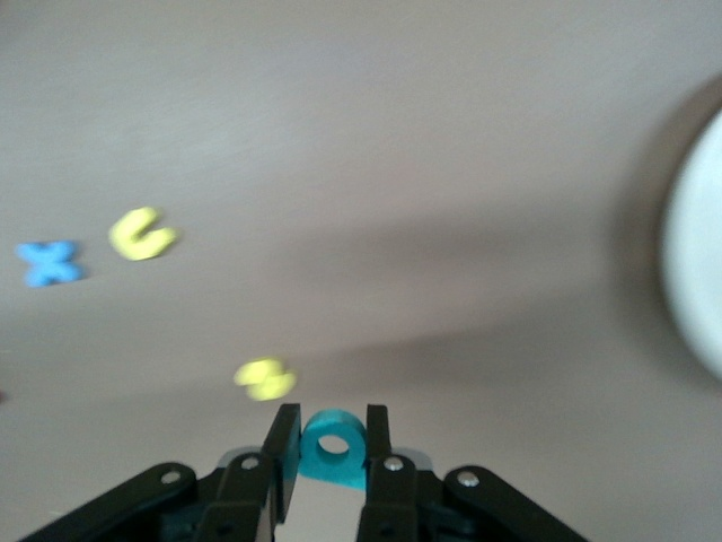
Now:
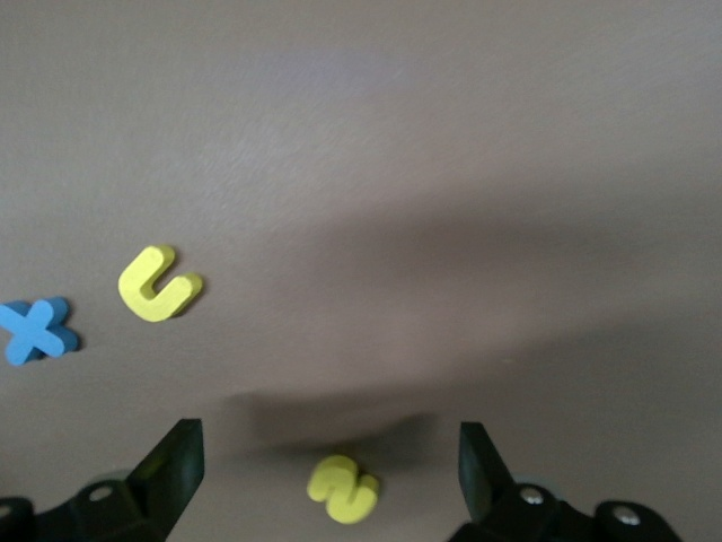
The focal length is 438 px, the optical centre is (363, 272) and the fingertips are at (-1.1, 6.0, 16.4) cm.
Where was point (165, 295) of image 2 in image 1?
[144, 243]
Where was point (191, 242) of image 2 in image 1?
[166, 208]
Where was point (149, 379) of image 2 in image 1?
[129, 302]
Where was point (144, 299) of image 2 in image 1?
[128, 245]
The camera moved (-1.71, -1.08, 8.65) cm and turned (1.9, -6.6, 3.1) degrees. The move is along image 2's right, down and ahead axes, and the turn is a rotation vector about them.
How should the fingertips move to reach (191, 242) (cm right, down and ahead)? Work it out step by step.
In image 1: (166, 208)
Lens distortion: small
Corrected for the turn = (166, 208) rotated by (-1.9, 6.6, -3.1) degrees = (222, 234)
Parallax in x = 222 - 191 = 31 px
Pixels from centre = 222 - 363 = -141 px
Depth = (focal length × move right - pixels from centre × move ahead) / parallax = (438 × (-1.71) - (-141) × 8.65) / 31 = (-748.98 - (-1219.65)) / 31 = 470.67 / 31 = 15.2 cm
Right of the camera = (x - centre x) × depth / focal length = (191 - 363) × 15.2 / 438 = -6.0 cm
Down from the camera = (y - centre y) × depth / focal length = (242 - 272) × 15.2 / 438 = -1.0 cm
From the fingertips = (right, down, depth) - fingertips = (-6.0, -1.0, 15.2) - (-1.1, 6.0, 16.4) = (-4.9, -7.0, -1.2) cm
If I closed now, would that point be between the fingertips? no
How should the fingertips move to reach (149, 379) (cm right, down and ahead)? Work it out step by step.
In image 1: (129, 302)
Lens distortion: small
Corrected for the turn = (129, 302) rotated by (-1.9, 6.6, -3.1) degrees = (192, 325)
Parallax in y = 325 - 379 = -54 px
Pixels from centre = 325 - 272 = 53 px
Depth = (focal length × move down - pixels from centre × move ahead) / parallax = (438 × (-1.08) - 53 × 8.65) / (-54) = (-473.04 - 458.45) / (-54) = -931.49 / (-54) = 17.2 cm
Right of the camera = (x - centre x) × depth / focal length = (149 - 363) × 17.2 / 438 = -8.4 cm
Down from the camera = (y - centre y) × depth / focal length = (379 - 272) × 17.2 / 438 = 4.2 cm
From the fingertips = (right, down, depth) - fingertips = (-8.4, 4.2, 17.2) - (-1.1, 6.0, 16.4) = (-7.3, -1.8, 0.8) cm
If I closed now, would that point be between the fingertips? no
